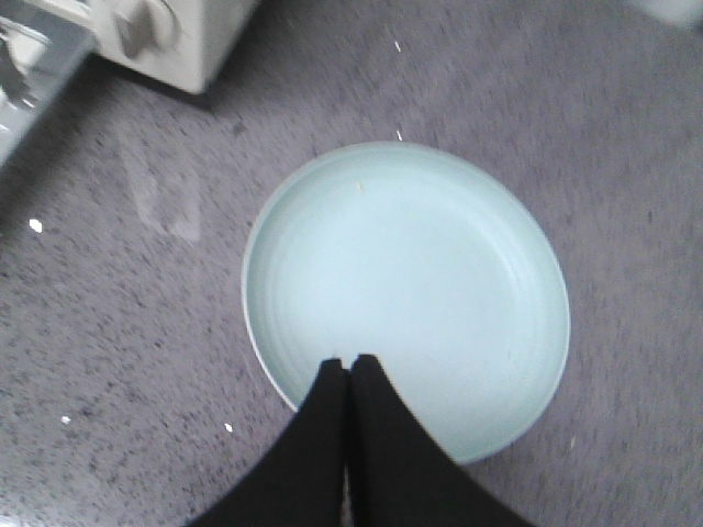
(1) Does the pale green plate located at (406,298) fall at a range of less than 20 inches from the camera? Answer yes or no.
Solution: yes
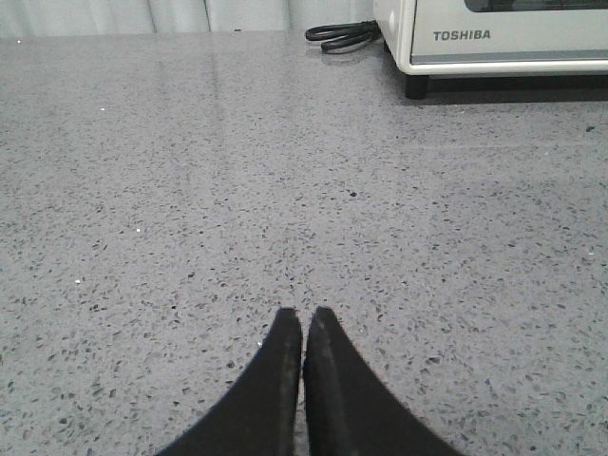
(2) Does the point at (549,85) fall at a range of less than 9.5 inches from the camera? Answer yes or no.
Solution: no
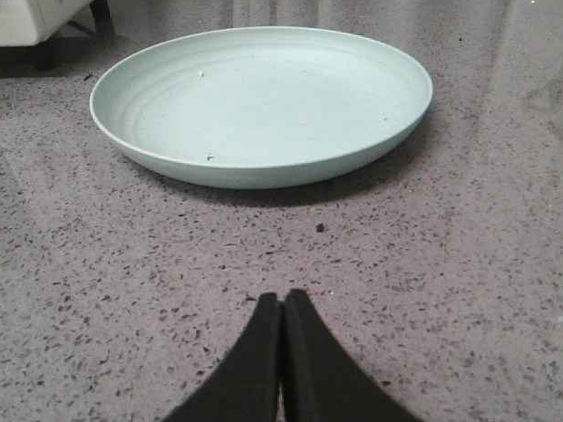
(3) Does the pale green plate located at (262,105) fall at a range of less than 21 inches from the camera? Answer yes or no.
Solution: yes
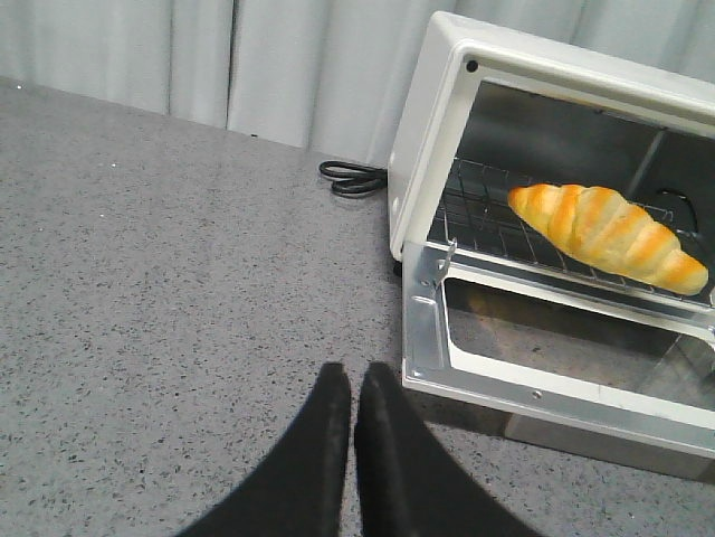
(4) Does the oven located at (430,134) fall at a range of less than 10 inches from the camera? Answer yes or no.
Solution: no
